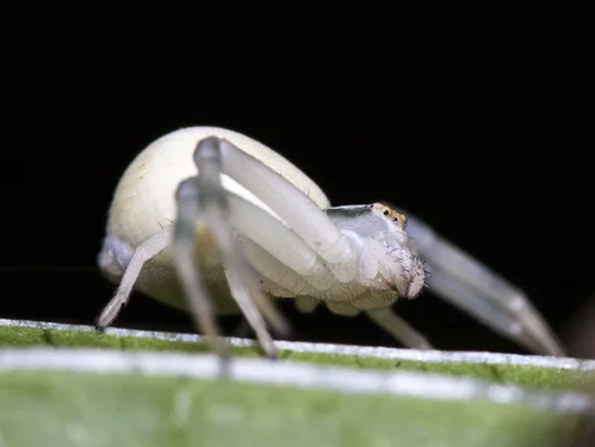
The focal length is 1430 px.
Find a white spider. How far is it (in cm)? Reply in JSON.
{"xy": [282, 244], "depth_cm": 3.7}
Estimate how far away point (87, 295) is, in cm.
4.2
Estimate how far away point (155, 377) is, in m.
0.022
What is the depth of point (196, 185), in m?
0.032
